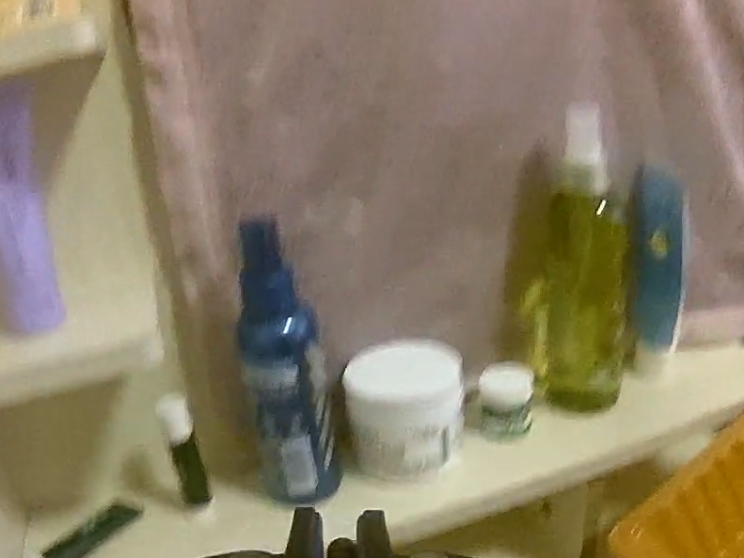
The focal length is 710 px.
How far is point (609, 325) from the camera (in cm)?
37.3
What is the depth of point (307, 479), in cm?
35.0
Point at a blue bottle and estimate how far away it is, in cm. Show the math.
Position in the image: (288, 399)
Endpoints: (241, 369), (320, 357)
Span in the image = sqrt((320 - 241)^2 + (369 - 357)^2) = 80 px
Real span: about 3.7 cm
Depth = focal length * real span / span in the image = 710 * 3.7 / 80 = 32.8 cm
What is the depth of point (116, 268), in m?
0.341
